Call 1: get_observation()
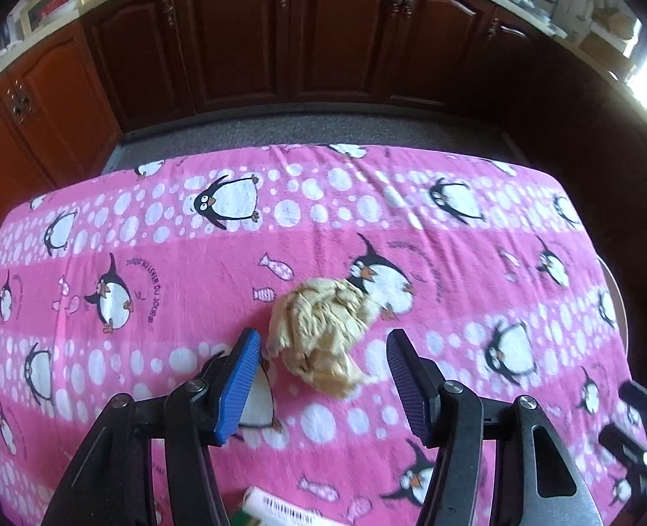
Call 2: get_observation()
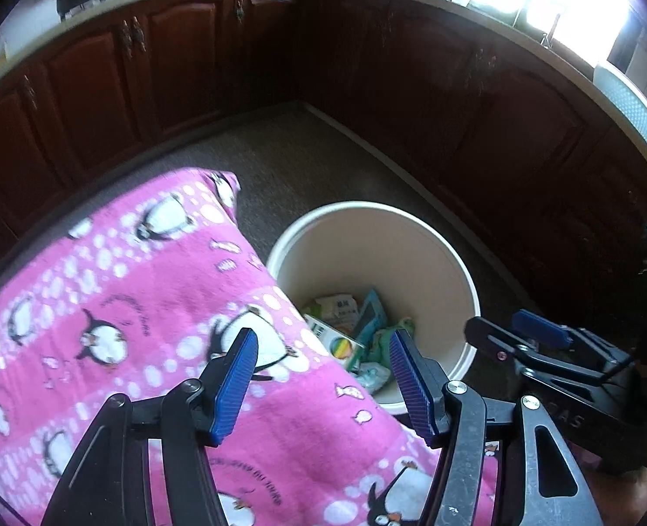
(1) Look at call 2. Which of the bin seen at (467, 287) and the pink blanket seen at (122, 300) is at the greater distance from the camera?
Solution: The bin.
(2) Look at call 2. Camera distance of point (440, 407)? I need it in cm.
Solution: Its depth is about 6.6 cm.
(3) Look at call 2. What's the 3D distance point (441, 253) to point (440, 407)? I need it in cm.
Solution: The distance is about 32.1 cm.
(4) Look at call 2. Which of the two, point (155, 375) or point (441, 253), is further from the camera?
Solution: Point (441, 253) is deeper.
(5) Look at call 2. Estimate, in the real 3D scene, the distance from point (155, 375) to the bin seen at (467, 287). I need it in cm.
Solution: 35.3 cm or so.
